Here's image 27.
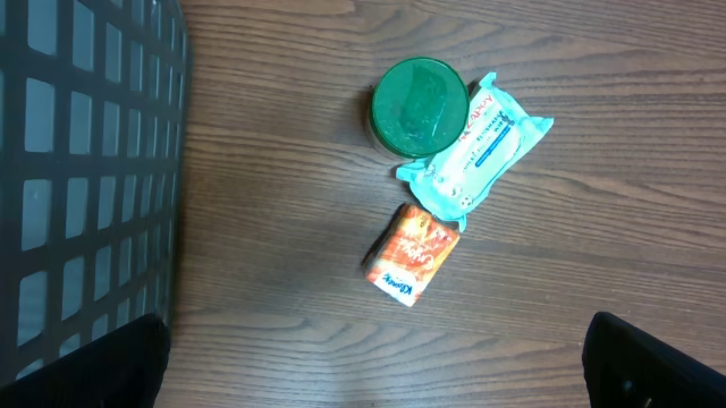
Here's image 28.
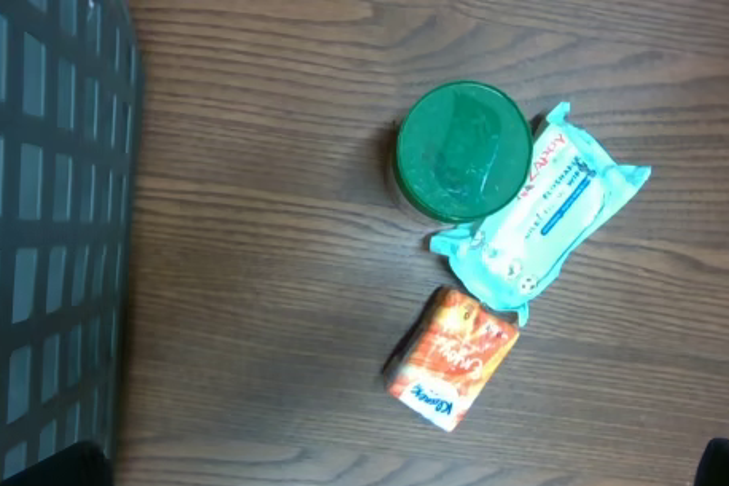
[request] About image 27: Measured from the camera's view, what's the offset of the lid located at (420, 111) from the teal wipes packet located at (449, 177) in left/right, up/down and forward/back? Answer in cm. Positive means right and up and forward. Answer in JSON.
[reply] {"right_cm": -3.4, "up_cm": 3.8, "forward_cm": -6.4}
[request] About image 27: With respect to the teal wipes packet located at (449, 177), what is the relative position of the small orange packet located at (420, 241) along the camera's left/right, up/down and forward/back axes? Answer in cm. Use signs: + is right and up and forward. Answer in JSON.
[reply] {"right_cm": -2.4, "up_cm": -5.4, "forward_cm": 0.3}
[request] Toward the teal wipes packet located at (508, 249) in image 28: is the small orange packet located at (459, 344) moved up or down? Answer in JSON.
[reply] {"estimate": "up"}
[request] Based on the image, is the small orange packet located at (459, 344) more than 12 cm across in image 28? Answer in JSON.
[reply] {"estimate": false}
